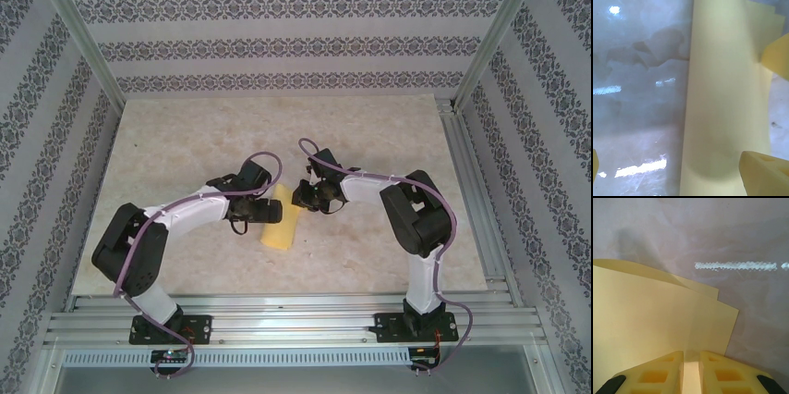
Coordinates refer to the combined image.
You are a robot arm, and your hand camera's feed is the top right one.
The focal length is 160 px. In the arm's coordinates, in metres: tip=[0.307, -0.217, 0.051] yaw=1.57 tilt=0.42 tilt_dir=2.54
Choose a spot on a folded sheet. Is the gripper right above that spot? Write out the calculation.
Folded sheet: pixel (723, 102)
Spot straight below the gripper: (656, 135)
Error right in the image ~ 0.054 m
Error up in the image ~ 0.027 m
Image right, in the arm's axes = (cos(yaw), sin(yaw)) = (cos(1.57), sin(1.57)) = (0.001, 1.000)
Image up, in the arm's axes = (-sin(yaw), cos(yaw)) = (-1.000, 0.001)
Move = error right * image right + error up * image up = 0.054 * (0.001, 1.000) + 0.027 * (-1.000, 0.001) = (-0.027, 0.054) m
New position = tip + move = (0.307, -0.217) + (-0.027, 0.054) = (0.280, -0.163) m
Length of the move = sqrt((-0.027)**2 + 0.054**2) = 0.060 m
Lined up (within 0.02 m)? 0.060 >= 0.02, so no
